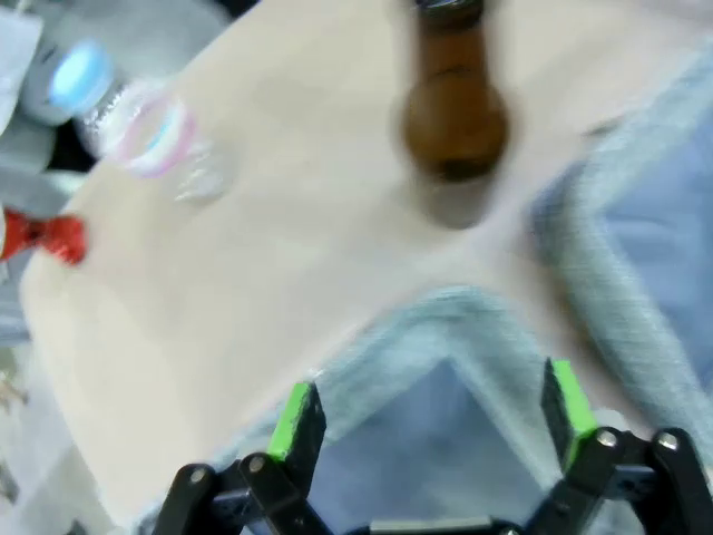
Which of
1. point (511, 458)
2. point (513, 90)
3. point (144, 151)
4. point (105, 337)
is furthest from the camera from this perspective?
point (105, 337)

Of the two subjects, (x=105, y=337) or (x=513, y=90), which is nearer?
(x=513, y=90)

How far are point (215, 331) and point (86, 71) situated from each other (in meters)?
0.21

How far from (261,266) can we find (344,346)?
0.09 meters

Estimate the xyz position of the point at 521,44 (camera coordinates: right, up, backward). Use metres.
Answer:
(0.128, 0.178, -0.260)

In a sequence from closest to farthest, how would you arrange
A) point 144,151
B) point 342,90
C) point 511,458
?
point 144,151
point 511,458
point 342,90

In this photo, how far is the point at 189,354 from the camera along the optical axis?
0.30m

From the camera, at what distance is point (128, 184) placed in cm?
33.9

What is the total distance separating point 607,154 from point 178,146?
0.24 metres

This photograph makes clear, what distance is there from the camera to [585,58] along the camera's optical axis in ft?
0.81

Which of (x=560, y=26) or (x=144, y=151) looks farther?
(x=560, y=26)

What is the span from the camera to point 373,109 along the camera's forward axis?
284 millimetres

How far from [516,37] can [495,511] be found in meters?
0.35

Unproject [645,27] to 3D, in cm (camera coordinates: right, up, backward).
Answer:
(24.7, 21.0, -23.3)

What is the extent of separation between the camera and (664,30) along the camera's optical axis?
0.23 metres

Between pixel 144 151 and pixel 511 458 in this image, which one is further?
pixel 511 458

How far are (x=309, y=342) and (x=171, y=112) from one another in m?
0.18

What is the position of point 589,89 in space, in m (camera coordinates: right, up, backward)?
(0.174, 0.137, -0.245)

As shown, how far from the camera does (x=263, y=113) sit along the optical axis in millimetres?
308

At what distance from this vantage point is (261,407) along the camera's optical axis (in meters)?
0.28

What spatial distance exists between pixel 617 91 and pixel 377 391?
0.929ft

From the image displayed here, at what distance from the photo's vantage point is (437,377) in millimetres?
248

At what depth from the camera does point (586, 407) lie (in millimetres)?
100
